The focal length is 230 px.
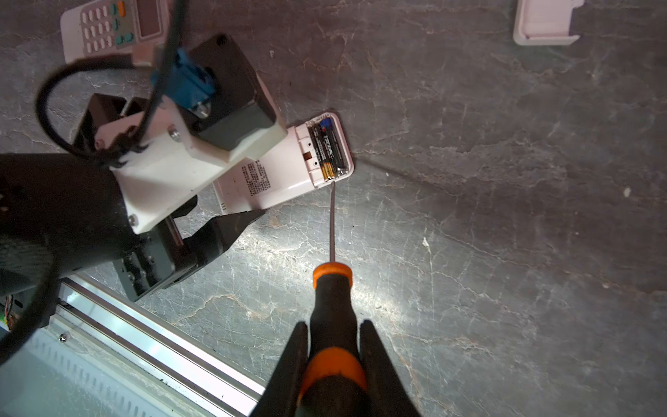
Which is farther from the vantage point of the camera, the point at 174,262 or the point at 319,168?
the point at 319,168

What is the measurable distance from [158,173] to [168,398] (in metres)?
0.29

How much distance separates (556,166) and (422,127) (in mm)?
100

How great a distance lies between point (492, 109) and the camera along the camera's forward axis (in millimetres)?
181

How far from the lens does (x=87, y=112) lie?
0.433ft

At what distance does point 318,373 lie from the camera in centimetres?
6.7

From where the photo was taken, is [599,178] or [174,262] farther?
[599,178]

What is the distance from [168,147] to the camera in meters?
0.10

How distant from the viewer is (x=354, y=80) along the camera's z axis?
20.1 centimetres

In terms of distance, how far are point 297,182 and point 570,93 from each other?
213 mm

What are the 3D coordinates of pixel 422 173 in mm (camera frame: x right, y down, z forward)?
(78, -22, 195)

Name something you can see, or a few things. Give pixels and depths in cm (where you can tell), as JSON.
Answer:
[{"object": "aluminium rail", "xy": [151, 346], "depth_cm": 26.8}, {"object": "black cable", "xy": [167, 54]}, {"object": "remote control", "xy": [274, 181], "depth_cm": 20.5}, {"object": "pale battery cover", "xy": [544, 22], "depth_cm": 16.7}, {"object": "screwdriver", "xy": [331, 288]}]

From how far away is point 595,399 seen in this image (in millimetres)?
180

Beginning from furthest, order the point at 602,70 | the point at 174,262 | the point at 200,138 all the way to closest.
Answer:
the point at 602,70, the point at 174,262, the point at 200,138

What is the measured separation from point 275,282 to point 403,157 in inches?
6.37

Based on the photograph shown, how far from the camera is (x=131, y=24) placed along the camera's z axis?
0.23 meters

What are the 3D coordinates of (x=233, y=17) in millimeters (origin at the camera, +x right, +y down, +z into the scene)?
(-91, -163, 221)

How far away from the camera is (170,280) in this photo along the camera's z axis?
131 mm
